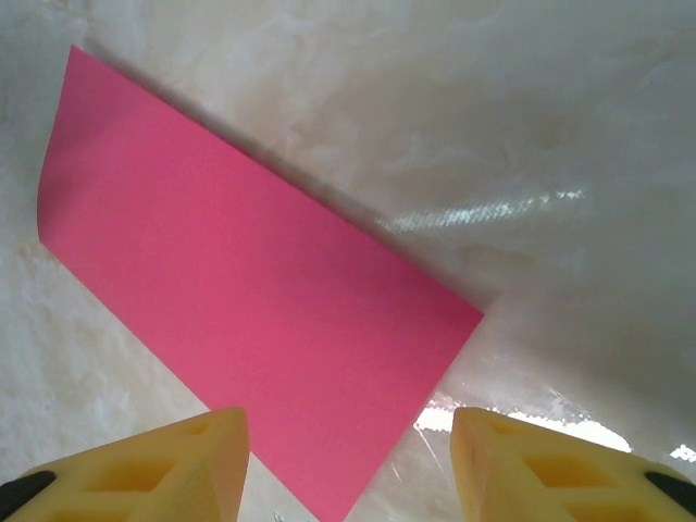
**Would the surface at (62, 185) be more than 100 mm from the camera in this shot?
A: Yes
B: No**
A

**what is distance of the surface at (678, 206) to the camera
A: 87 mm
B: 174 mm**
A

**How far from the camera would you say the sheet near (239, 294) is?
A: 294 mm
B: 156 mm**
B

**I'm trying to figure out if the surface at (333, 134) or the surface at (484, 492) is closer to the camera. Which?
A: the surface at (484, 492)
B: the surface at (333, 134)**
A

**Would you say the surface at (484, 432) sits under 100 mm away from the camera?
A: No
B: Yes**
B

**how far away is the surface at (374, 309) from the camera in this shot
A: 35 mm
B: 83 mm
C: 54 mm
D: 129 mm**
D

